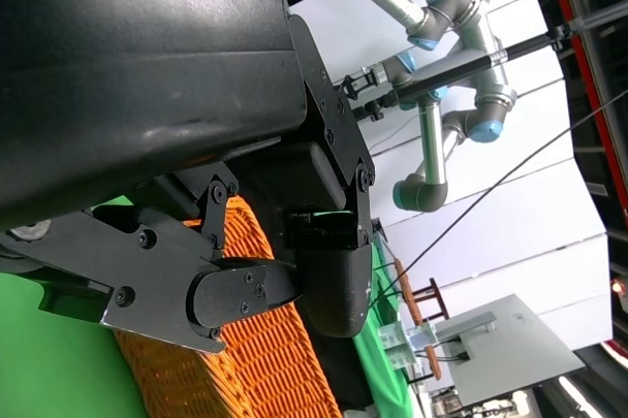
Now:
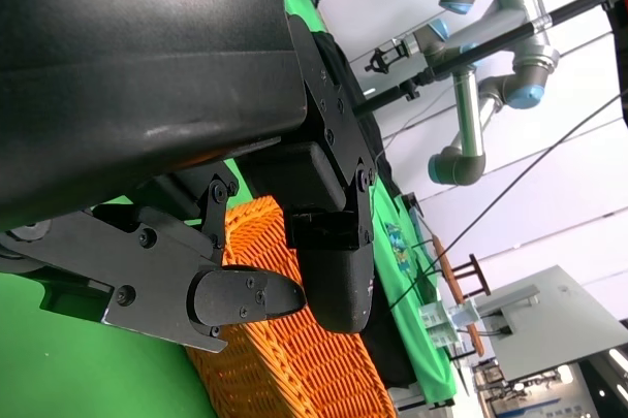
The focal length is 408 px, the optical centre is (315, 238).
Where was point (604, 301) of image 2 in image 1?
[557, 332]
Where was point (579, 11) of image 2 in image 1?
[532, 49]
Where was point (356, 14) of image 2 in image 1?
[329, 43]
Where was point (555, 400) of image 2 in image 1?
out of view
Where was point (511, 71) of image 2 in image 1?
[473, 107]
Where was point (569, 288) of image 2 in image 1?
[524, 316]
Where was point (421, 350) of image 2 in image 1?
[379, 370]
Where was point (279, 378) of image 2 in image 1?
[217, 376]
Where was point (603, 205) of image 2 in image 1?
[554, 239]
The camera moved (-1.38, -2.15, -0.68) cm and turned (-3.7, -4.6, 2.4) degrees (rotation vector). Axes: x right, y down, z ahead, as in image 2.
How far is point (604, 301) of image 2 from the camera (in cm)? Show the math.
In image 1: (557, 332)
Lens distortion: small
Corrected for the turn = (557, 332) rotated by (3.7, 4.6, -2.4) degrees = (604, 298)
Shift in y = 298 - 301 = -3 px, too small to triangulate
Estimated depth: about 198.3 cm
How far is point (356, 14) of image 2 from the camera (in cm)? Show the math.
In image 1: (329, 43)
Lens distortion: small
Corrected for the turn = (329, 43) rotated by (3.7, 4.6, -2.4) degrees = (354, 7)
Shift in y = 7 - 14 = -7 px, too small to triangulate
Estimated depth: about 166.1 cm
